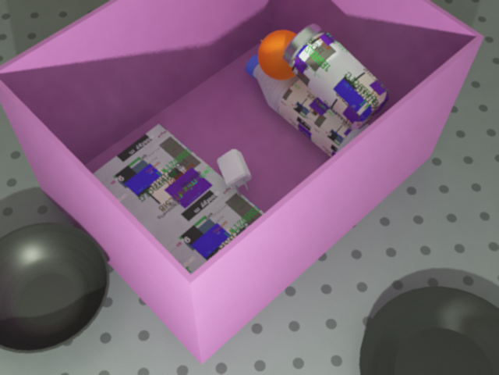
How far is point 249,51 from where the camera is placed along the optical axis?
0.955 metres

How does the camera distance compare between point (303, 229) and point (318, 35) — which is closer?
point (303, 229)

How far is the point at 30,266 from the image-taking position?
0.767 metres

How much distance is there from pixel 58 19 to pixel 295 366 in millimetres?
616

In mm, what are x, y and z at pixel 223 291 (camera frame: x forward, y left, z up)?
(608, 24, -96)

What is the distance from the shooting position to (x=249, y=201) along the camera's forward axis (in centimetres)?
79.8

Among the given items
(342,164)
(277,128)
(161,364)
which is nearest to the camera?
(342,164)

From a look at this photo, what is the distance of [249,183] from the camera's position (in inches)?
32.99

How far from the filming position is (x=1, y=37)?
964 mm

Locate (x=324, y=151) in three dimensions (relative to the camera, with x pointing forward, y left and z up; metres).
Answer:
(0.865, -0.098, 0.046)

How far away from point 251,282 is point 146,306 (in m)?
0.161

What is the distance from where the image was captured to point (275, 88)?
853 mm

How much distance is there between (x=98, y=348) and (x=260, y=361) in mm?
178

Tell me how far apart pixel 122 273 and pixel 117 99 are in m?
0.213

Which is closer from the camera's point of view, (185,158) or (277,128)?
(185,158)

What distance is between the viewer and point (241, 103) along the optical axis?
90.5 cm

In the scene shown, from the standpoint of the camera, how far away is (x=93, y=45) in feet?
2.346
